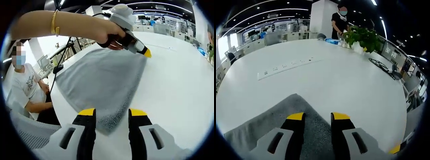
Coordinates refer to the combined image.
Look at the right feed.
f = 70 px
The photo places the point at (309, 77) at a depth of 22.2 centimetres.
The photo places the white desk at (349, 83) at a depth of 22.4 centimetres.
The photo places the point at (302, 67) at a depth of 26.1 centimetres.
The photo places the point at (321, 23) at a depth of 197.3 centimetres.
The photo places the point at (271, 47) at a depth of 47.6 centimetres.
